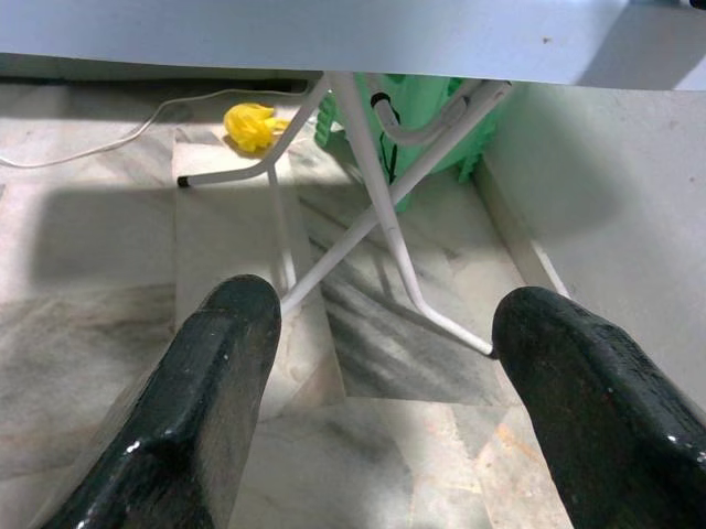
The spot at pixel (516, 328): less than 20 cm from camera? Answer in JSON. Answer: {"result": true}
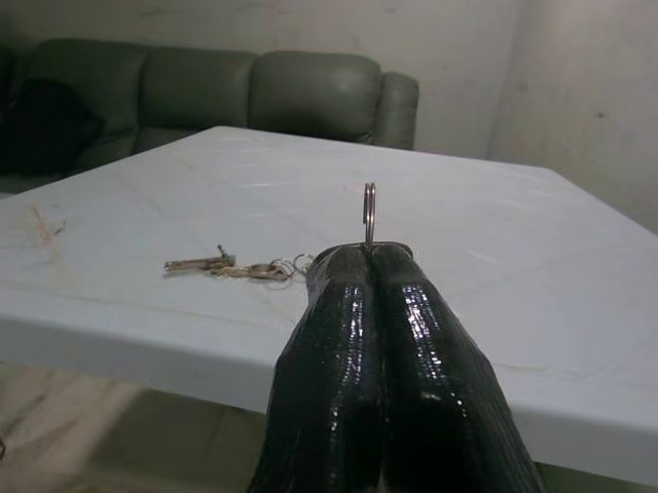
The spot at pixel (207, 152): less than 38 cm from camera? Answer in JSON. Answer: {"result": false}
